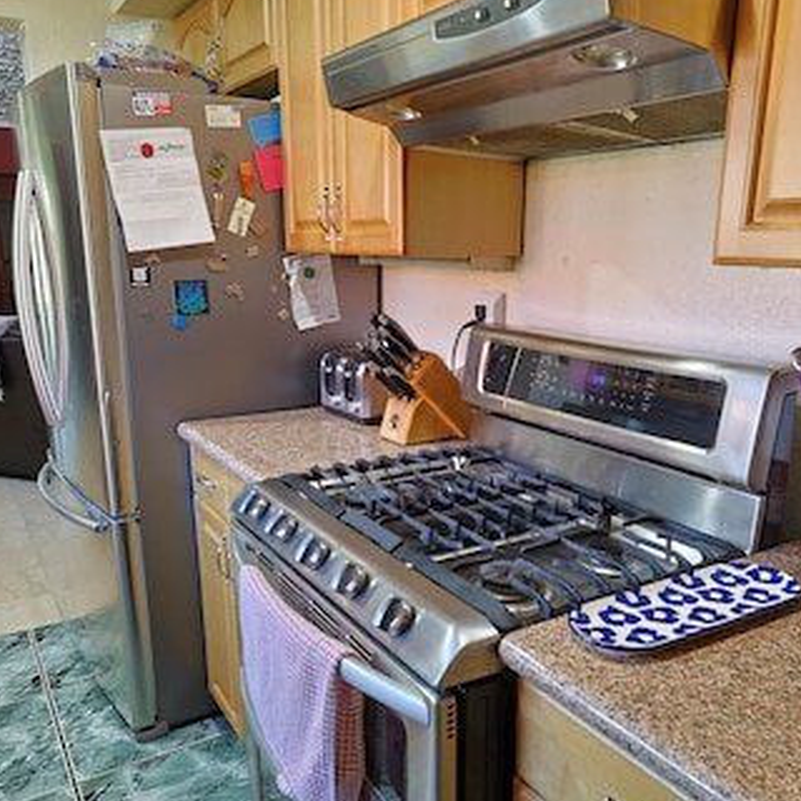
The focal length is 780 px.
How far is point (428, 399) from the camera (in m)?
1.848
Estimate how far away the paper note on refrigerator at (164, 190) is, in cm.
186.8
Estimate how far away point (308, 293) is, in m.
2.180
